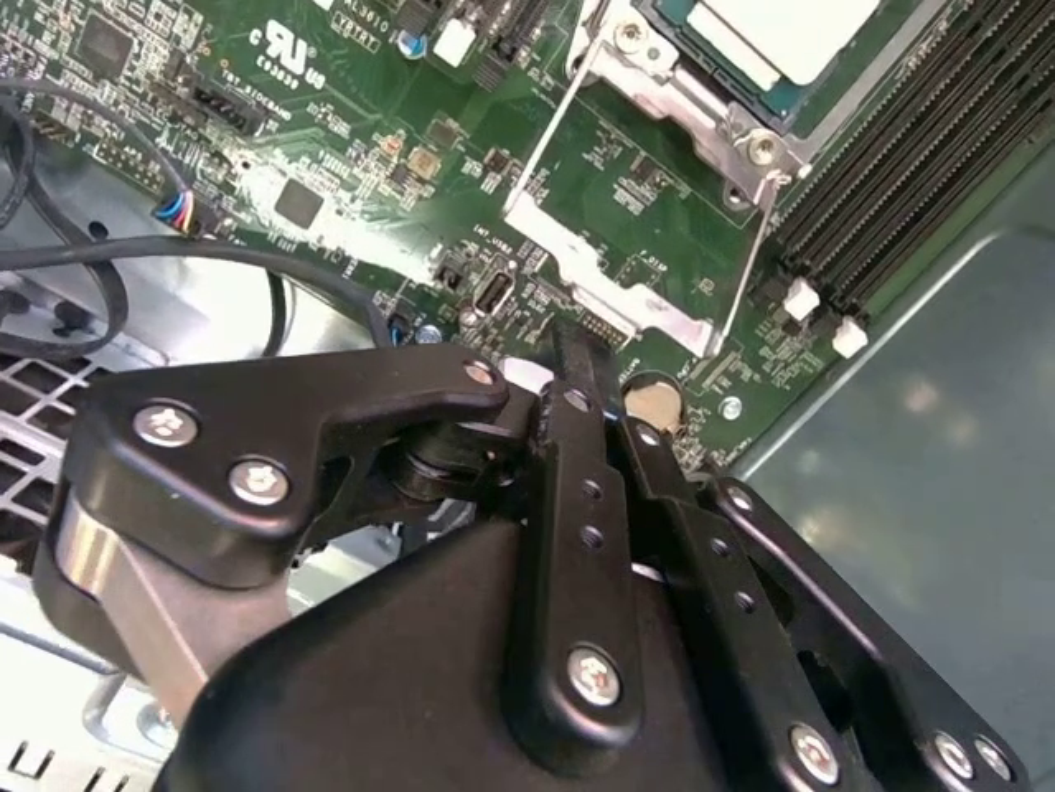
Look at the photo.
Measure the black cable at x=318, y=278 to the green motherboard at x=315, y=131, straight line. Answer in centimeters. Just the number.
4.0
